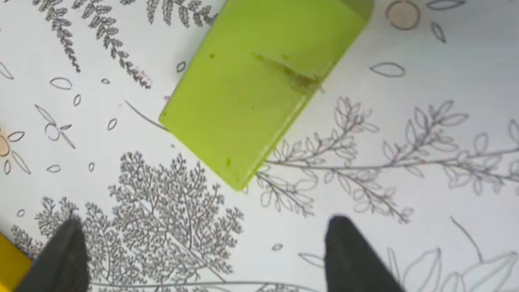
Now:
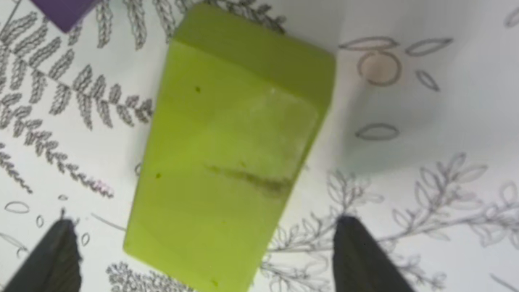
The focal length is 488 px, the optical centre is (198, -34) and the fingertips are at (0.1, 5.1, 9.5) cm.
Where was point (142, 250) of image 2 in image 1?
[174, 121]
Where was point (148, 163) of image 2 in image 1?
[198, 55]
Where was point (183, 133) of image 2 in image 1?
[243, 22]
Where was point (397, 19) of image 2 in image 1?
out of view
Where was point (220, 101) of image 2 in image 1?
[283, 2]
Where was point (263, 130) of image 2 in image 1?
[311, 31]
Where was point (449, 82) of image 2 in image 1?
[455, 37]
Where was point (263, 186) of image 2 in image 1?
[295, 80]
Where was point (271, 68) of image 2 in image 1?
out of view
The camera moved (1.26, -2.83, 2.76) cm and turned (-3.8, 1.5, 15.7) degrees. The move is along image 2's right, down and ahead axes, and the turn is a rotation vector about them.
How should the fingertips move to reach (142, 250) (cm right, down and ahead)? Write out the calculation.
Match in image 1: (174, 121)
Lens distortion: small
Corrected for the turn = (174, 121) rotated by (3.8, -1.5, -15.7) degrees = (200, 89)
Shift in y = 89 - 250 = -161 px
Pixels from centre = 89 - (-34) = 123 px
Depth = (focal length * move down - pixels from centre * move ahead) / shift = (488 * (-2.83) - 123 * 2.76) / (-161) = (-1381.04 - 339.48) / (-161) = -1720.52 / (-161) = 10.7 cm
Right of the camera: about -1.2 cm
Down from the camera: about 5.8 cm
From the fingertips = (right, down, depth) - fingertips = (-1.2, 5.8, 10.7) - (0.1, 5.1, 9.5) = (-1.3, 0.7, 1.2) cm
Would closing now pinch that exact spot? maybe
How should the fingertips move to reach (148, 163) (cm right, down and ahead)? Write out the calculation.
Match in image 1: (198, 55)
Lens distortion: small
Corrected for the turn = (198, 55) rotated by (3.8, -1.5, -15.7) degrees = (205, 21)
Shift in y = 21 - 163 = -142 px
Pixels from centre = 21 - (-34) = 55 px
Depth = (focal length * move down - pixels from centre * move ahead) / shift = (488 * (-2.83) - 55 * 2.76) / (-142) = (-1381.04 - 151.8) / (-142) = -1532.84 / (-142) = 10.8 cm
Right of the camera: about -1.1 cm
Down from the camera: about 4.1 cm
From the fingertips = (right, down, depth) - fingertips = (-1.1, 4.1, 10.8) - (0.1, 5.1, 9.5) = (-1.2, -1.0, 1.3) cm
Would closing now pinch that exact spot? no
